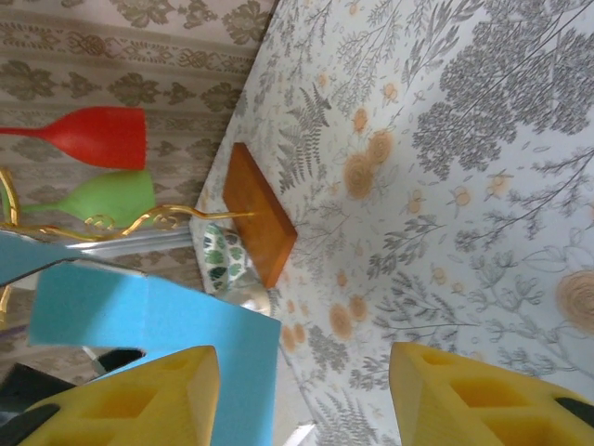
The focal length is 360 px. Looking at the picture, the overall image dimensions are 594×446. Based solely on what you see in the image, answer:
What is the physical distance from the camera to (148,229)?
93.5 centimetres

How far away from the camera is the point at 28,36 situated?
421 mm

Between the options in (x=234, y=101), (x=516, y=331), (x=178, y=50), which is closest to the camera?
(x=516, y=331)

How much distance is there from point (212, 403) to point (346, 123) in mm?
335

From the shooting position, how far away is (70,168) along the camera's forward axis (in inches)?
25.29

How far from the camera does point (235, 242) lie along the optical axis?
59.6 centimetres

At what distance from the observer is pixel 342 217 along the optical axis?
15.86 inches

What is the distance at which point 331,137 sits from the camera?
15.90 inches

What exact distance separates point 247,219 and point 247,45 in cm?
26.2

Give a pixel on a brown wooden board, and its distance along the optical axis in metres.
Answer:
[260, 223], 0.544 metres

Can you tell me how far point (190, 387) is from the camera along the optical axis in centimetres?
7.2

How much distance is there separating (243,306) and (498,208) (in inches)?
16.13

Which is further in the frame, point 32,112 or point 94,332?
point 32,112

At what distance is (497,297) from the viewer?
0.855 ft

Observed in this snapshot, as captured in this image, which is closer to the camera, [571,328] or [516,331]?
[571,328]

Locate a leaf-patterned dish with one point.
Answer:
[220, 256]

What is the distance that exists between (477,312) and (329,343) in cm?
21.9

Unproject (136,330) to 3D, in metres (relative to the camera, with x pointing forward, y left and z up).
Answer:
(0.126, 0.057, -0.038)

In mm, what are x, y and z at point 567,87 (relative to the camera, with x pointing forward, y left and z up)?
(210, -157, 79)
